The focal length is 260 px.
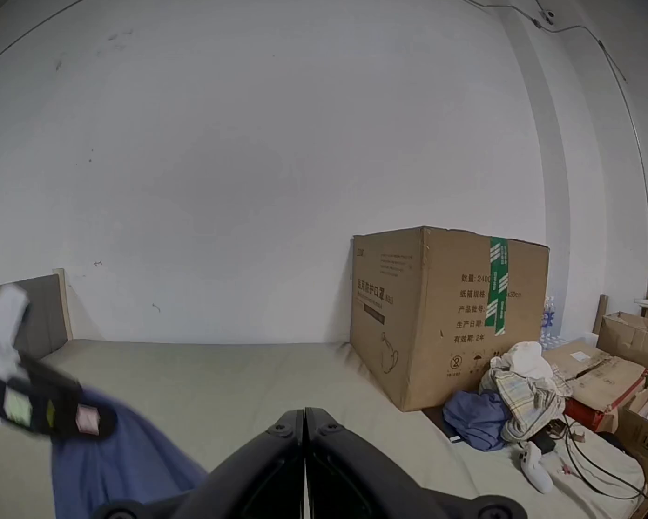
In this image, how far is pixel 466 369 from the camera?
64.9cm

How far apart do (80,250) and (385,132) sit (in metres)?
1.661

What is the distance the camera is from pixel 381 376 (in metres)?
0.804

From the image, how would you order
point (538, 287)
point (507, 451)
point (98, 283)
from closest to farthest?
point (507, 451)
point (538, 287)
point (98, 283)

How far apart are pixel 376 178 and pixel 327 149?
265 mm

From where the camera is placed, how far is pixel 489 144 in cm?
134.8

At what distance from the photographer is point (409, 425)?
56.0 cm

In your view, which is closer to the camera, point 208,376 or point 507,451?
point 507,451

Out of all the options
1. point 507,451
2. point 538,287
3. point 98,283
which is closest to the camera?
point 507,451

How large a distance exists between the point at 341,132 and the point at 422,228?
803 mm

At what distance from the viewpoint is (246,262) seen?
1.144 m

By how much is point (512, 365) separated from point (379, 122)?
1.194 metres

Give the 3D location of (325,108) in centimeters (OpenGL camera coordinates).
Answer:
(1.6, 74.4, -117.8)

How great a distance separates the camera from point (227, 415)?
1.864 ft

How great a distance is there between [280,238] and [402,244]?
1.995ft

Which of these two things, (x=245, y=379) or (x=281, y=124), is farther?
(x=281, y=124)

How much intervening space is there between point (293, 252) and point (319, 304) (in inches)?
10.55

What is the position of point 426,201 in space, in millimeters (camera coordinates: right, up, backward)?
(521, 308, -1285)

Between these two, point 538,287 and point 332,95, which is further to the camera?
point 332,95

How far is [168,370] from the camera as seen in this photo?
78.4cm

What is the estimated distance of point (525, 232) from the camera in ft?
4.714

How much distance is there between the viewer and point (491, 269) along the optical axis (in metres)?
0.648

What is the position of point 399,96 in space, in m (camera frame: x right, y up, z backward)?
(0.409, 0.885, -1.237)
